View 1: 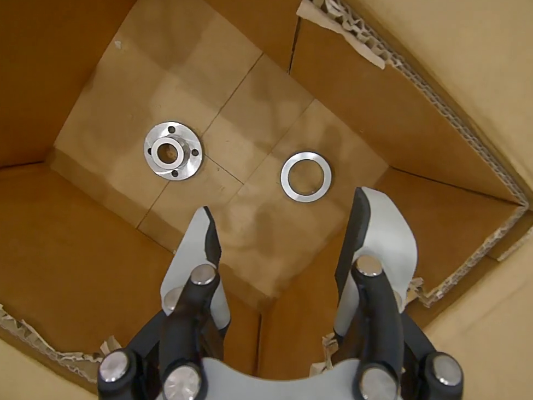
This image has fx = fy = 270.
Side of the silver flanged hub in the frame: left.
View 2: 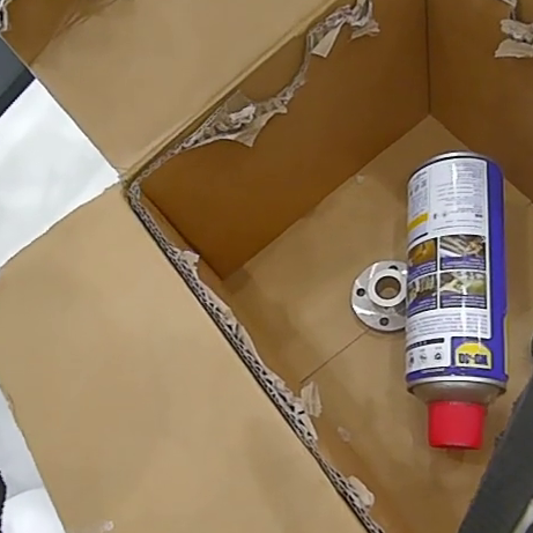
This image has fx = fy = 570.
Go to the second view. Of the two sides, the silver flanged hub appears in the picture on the right.
